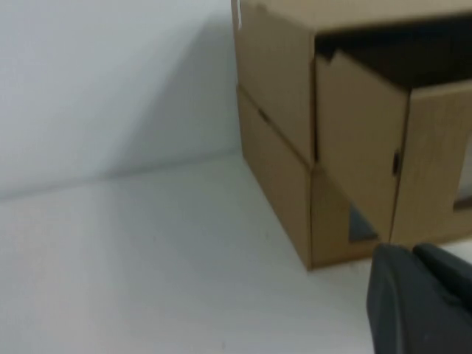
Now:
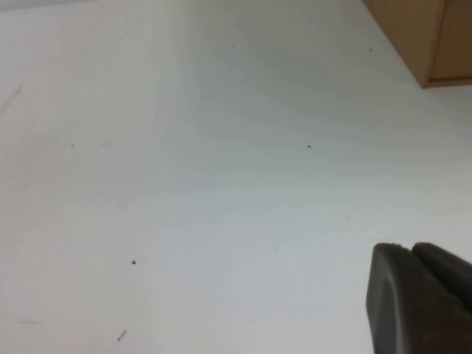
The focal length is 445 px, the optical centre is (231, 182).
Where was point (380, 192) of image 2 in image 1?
out of view
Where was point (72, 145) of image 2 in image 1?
out of view
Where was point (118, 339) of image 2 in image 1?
out of view
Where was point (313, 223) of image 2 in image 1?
out of view
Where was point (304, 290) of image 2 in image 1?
out of view
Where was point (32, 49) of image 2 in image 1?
out of view
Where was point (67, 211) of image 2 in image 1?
out of view
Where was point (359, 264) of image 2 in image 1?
out of view
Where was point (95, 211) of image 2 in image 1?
out of view
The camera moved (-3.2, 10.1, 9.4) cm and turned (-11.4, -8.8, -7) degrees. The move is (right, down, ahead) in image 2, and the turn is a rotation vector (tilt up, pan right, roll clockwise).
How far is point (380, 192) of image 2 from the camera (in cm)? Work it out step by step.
Match in image 1: out of view, so can't triangulate
Estimated depth: about 29.6 cm
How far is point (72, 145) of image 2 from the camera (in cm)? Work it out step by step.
Match in image 1: out of view, so can't triangulate
Estimated depth: about 36.3 cm
